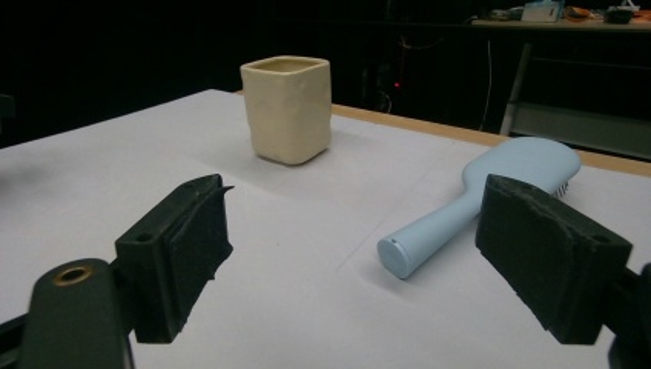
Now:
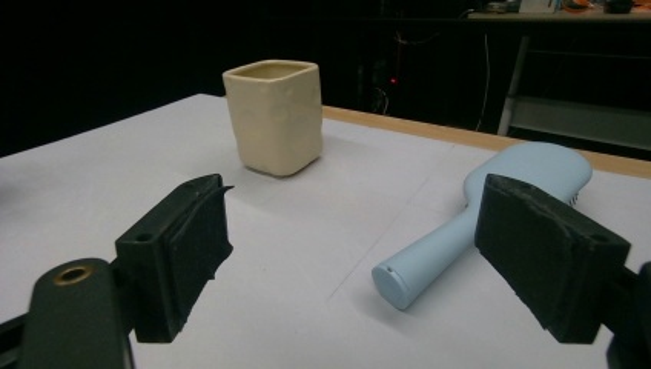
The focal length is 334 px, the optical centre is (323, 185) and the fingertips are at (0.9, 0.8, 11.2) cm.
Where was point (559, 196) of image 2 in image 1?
[549, 186]
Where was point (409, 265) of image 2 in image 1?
[411, 239]
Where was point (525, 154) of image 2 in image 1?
[518, 149]
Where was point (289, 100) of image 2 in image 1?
[302, 93]
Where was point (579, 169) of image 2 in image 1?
[569, 163]
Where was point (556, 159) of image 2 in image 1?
[547, 153]
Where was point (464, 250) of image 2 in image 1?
[461, 230]
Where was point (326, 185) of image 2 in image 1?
[333, 173]
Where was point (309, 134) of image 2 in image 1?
[319, 126]
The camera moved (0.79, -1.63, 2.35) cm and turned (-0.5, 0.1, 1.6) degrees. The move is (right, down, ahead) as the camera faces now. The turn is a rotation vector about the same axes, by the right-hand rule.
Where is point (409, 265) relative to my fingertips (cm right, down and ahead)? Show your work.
In image 1: (411, 239)
Lens distortion: small
Corrected for the turn = (411, 239) rotated by (0.5, -0.1, -1.6) degrees = (412, 234)
Disparity in y = 234 - 265 = -31 px
Pixels from centre = 234 - 185 = 49 px
Depth = (focal length * move down - pixels from centre * move ahead) / disparity = (334 * (-1.63) - 49 * 2.35) / (-31) = (-544.42 - 115.15) / (-31) = -659.57 / (-31) = 21.3 cm
Right of the camera = (x - centre x) * depth / focal length = (409 - 323) * 21.3 / 334 = 5.5 cm
Down from the camera = (y - centre y) * depth / focal length = (265 - 185) * 21.3 / 334 = 5.1 cm
From the fingertips = (right, down, depth) - fingertips = (5.5, 5.1, 21.3) - (0.9, 0.8, 11.2) = (4.6, 4.3, 10.1) cm
Between the fingers? no
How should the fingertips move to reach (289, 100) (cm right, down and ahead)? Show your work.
In image 1: (302, 93)
Lens distortion: small
Corrected for the turn = (302, 93) rotated by (0.5, -0.1, -1.6) degrees = (299, 90)
Disparity in x = 299 - 289 = 10 px
Pixels from centre = 299 - 323 = -24 px
Depth = (focal length * move right - pixels from centre * move ahead) / disparity = (334 * 0.79 - (-24) * 2.35) / 10 = (263.86 - (-56.4)) / 10 = 320.26 / 10 = 32.0 cm
Right of the camera = (x - centre x) * depth / focal length = (289 - 323) * 32.0 / 334 = -3.3 cm
Down from the camera = (y - centre y) * depth / focal length = (100 - 185) * 32.0 / 334 = -8.1 cm
From the fingertips = (right, down, depth) - fingertips = (-3.3, -8.1, 32.0) - (0.9, 0.8, 11.2) = (-4.2, -8.9, 20.8) cm
Between the fingers? no
